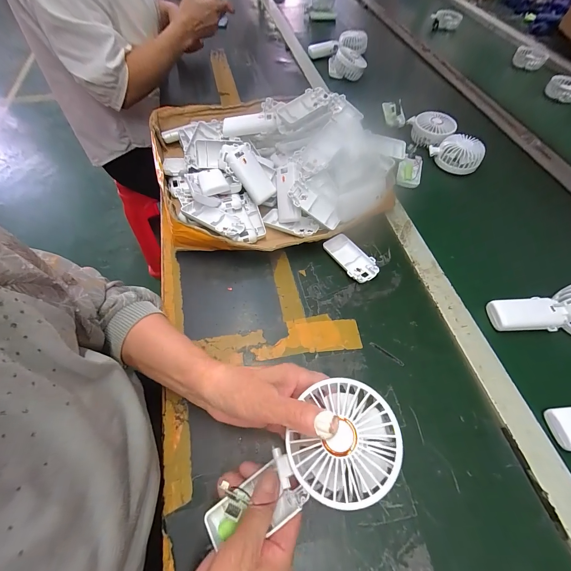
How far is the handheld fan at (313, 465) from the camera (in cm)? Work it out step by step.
Endpoints: (204, 515), (402, 456)
True size: about 17.6 cm
Size in the image = sqrt((402 - 204)^2 + (515 - 456)^2) = 207 px
Focal length: about 280 px
Distance = focal length * true size / size in the image = 280 * 17.6 / 207 = 23.8 cm
